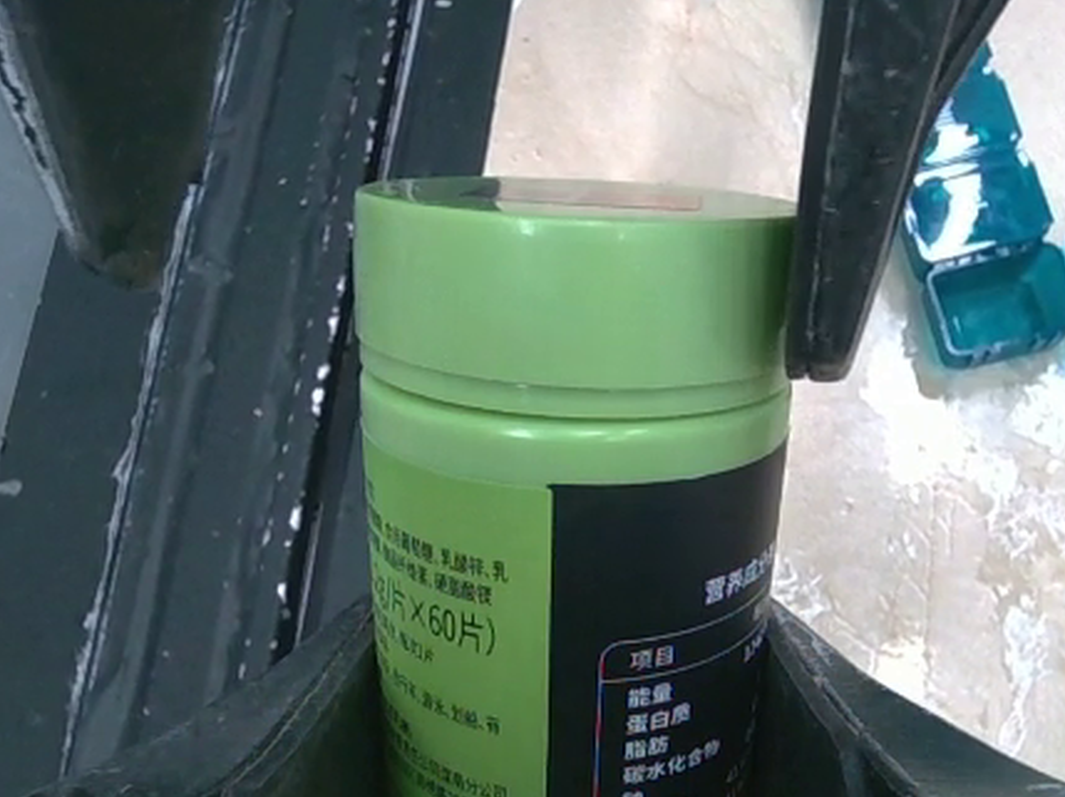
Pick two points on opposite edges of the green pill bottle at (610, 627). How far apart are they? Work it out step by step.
Real size ~ 4.4 cm
Opposite edges: (378, 624), (762, 630)
Size in the image = sqrt((762 - 378)**2 + (630 - 624)**2) = 384 px
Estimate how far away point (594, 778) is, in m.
0.105
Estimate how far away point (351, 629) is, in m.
0.125
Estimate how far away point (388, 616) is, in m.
0.111
